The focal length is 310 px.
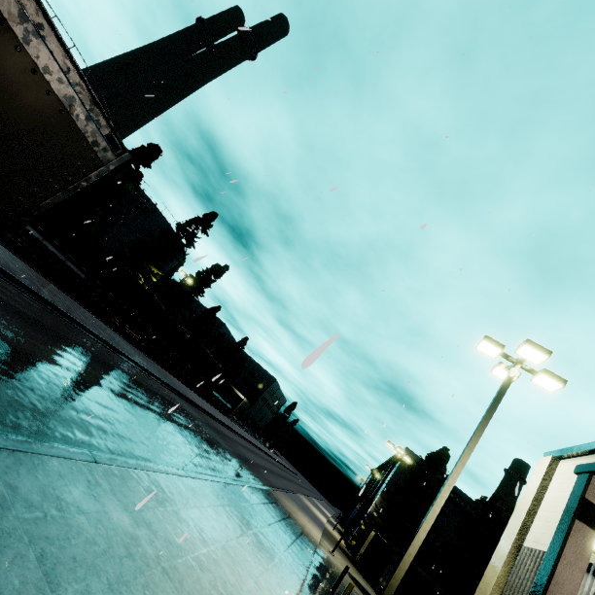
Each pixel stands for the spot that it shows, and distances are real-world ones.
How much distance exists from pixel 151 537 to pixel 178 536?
1129 mm

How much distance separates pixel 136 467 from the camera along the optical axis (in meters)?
7.98

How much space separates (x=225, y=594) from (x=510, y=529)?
734 centimetres

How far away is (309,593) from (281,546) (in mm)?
1905

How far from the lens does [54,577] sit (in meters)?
3.69

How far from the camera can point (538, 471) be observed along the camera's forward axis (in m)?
8.82

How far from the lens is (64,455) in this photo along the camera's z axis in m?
5.83

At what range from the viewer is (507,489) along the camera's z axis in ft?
164

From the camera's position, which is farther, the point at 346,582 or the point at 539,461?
the point at 346,582

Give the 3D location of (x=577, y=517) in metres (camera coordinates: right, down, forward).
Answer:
(3.10, 2.45, 3.46)

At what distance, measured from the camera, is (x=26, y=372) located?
8050mm

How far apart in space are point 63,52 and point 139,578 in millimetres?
6714

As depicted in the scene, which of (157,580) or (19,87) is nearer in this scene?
(19,87)

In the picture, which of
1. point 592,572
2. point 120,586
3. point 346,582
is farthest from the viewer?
point 346,582

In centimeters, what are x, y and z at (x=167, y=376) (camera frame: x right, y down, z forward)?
(-1319, 808, 3131)

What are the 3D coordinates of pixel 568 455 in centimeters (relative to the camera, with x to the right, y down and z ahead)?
(713, 418, 825)

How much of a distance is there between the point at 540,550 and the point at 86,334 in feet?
68.5

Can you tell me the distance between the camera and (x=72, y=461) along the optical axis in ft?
19.5

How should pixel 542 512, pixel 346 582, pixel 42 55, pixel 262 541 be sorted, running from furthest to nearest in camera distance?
pixel 346 582 → pixel 262 541 → pixel 542 512 → pixel 42 55

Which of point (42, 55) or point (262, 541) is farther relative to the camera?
point (262, 541)

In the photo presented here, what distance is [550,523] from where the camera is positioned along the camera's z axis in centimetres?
730

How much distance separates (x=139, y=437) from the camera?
11.0m

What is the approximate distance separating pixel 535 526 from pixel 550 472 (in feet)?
4.94
